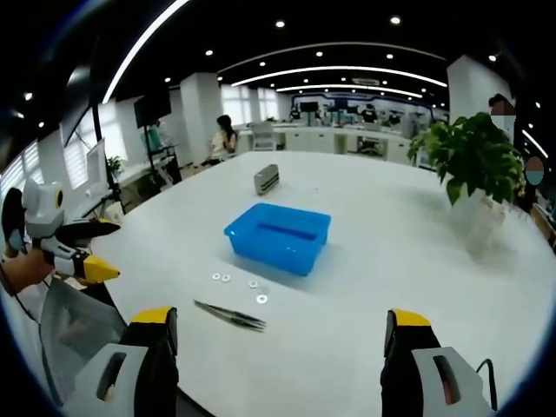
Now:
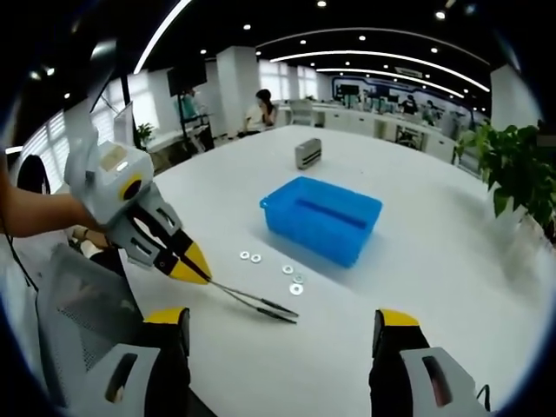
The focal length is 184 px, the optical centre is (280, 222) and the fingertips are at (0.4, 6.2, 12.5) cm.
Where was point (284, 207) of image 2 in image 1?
[246, 232]
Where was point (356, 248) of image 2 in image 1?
[311, 258]
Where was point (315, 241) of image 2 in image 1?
[275, 258]
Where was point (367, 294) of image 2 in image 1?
[325, 296]
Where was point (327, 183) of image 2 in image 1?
[281, 206]
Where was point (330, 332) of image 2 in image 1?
[294, 332]
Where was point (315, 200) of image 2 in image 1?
[273, 222]
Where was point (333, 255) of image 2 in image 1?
[291, 268]
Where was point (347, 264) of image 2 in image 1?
[304, 273]
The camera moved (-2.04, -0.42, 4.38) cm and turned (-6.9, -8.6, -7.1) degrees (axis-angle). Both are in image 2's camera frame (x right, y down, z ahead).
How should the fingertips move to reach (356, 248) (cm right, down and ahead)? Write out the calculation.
Same point in image 1: (311, 258)
Lens distortion: too large to triangulate
Depth by eye ≈ 20.7 cm
Right of the camera ≈ 9.2 cm
Down from the camera ≈ 3.0 cm
From the fingertips = (right, down, depth) - fingertips = (9.2, 3.0, 20.7) - (0.4, 6.2, 12.5) = (8.8, -3.2, 8.2) cm
Would the fingertips close on that exact spot? no
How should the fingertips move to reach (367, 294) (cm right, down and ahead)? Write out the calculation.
Same point in image 1: (325, 296)
Lens distortion: too large to triangulate
Depth by eye ≈ 20.3 cm
Right of the camera ≈ 11.2 cm
Down from the camera ≈ 9.1 cm
From the fingertips = (right, down, depth) - fingertips = (11.2, 9.1, 20.3) - (0.4, 6.2, 12.5) = (10.8, 2.9, 7.8) cm
Would the fingertips close on that exact spot? no
